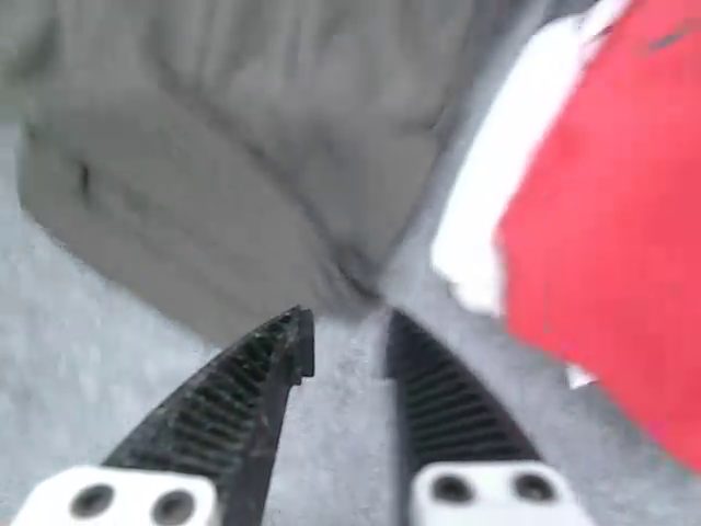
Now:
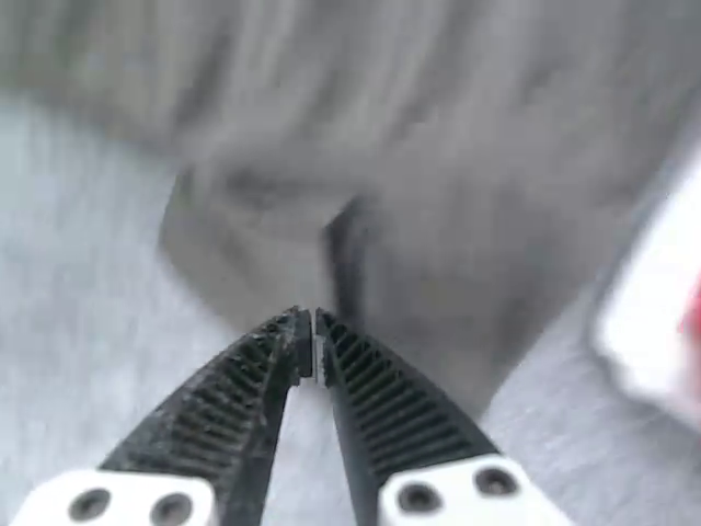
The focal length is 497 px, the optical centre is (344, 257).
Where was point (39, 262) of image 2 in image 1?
out of view
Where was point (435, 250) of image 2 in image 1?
[282, 191]
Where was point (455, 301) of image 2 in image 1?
[307, 238]
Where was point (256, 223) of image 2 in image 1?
[110, 176]
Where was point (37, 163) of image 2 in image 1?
out of view
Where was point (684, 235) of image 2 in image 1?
[492, 158]
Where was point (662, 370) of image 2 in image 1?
[480, 283]
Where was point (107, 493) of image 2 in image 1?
on the gripper
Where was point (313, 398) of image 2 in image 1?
[189, 336]
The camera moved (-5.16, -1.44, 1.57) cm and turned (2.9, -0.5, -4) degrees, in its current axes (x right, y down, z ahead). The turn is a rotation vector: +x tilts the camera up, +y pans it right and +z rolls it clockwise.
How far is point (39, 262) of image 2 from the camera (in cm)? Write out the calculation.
In image 1: out of view, so can't triangulate
Depth by eye ≈ 16.8 cm
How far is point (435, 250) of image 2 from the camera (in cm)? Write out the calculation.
In image 1: (282, 191)
Lens distortion: small
Corrected for the turn = (282, 191) rotated by (-2.9, 0.5, 4) degrees = (291, 213)
Parallax in x = 291 - 435 = -144 px
Pixels from centre = 291 - 344 = -53 px
Depth = (focal length * move right - pixels from centre * move ahead) / parallax = (497 * (-5.16) - (-53) * 1.57) / (-144) = (-2564.52 - (-83.21)) / (-144) = -2481.31 / (-144) = 17.2 cm
